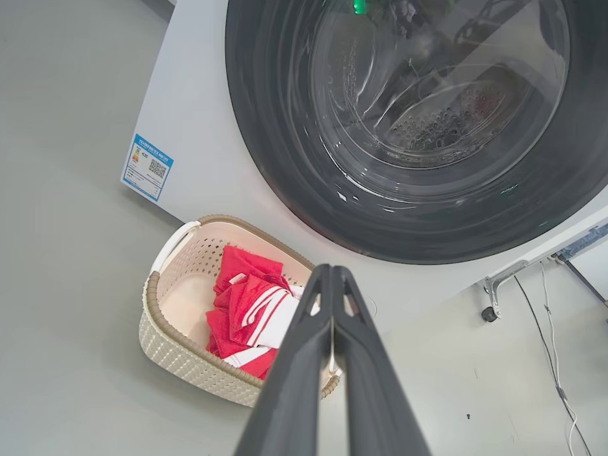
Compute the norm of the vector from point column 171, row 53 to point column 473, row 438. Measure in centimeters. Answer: 102.9 cm.
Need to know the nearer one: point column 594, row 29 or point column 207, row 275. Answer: Point column 594, row 29.
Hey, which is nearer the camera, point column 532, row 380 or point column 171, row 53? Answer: Point column 171, row 53.
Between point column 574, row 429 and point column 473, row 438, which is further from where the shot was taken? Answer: Point column 574, row 429.
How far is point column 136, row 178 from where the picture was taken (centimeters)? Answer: 57.7 cm.
